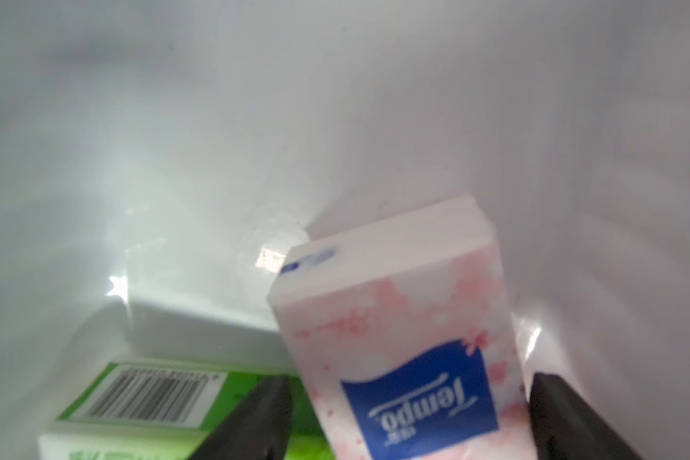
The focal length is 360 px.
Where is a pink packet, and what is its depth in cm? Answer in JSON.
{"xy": [399, 309], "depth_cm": 8.0}
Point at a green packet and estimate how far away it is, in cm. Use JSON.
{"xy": [144, 448], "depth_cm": 9.0}
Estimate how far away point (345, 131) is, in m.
0.096
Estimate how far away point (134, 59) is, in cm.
8.7
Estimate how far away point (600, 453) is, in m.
0.070
